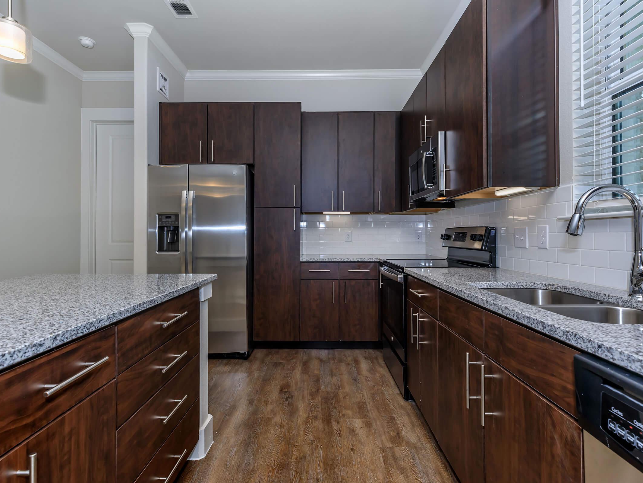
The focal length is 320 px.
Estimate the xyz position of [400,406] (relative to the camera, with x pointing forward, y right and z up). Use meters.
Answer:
(2.14, 0.53, -1.11)

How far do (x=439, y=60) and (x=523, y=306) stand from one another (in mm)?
1757

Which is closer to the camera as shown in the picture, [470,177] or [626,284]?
[626,284]

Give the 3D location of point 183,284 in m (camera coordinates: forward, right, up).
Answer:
(1.45, -0.62, -0.19)

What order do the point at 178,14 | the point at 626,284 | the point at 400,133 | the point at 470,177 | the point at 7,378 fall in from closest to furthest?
1. the point at 7,378
2. the point at 626,284
3. the point at 470,177
4. the point at 178,14
5. the point at 400,133

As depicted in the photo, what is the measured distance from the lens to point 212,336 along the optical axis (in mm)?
3012

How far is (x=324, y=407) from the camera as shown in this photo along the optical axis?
83.7 inches

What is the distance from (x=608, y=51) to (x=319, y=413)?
238 centimetres

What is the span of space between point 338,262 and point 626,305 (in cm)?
229

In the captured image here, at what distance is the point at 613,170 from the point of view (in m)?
1.35

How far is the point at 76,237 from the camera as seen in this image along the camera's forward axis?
141 inches

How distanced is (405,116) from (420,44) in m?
0.73

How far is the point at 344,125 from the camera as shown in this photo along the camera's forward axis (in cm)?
332

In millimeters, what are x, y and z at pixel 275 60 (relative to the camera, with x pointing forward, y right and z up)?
(3415, -491, 1919)

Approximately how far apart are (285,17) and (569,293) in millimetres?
2860

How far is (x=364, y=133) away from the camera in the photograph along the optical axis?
10.9ft

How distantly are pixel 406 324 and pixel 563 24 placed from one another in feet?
6.03

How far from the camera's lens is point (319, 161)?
11.0 ft

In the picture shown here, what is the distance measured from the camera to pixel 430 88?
227cm

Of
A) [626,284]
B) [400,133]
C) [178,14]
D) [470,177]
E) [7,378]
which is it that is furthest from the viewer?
[400,133]

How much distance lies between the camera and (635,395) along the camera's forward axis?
0.57m

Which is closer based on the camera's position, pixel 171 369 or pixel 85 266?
pixel 171 369
